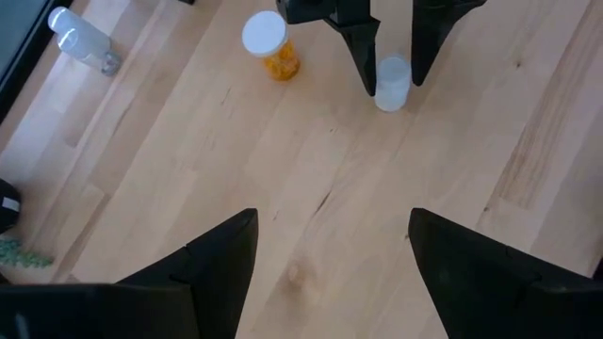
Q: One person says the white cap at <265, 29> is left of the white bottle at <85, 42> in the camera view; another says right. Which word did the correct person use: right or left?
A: right
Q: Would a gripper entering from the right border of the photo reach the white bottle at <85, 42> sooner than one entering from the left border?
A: no
